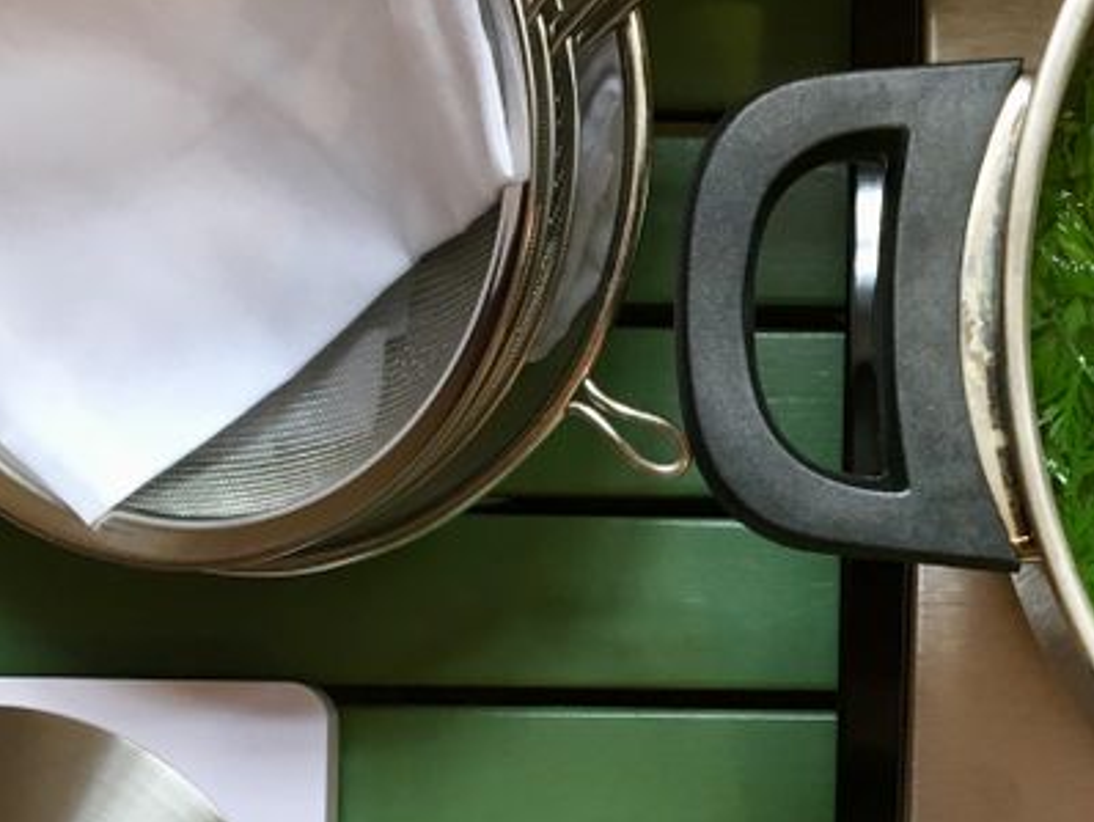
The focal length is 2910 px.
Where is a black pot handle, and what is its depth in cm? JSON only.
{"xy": [911, 312], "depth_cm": 57.4}
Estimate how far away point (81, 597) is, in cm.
73.6
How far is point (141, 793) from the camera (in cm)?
73.3
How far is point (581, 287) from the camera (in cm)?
69.6
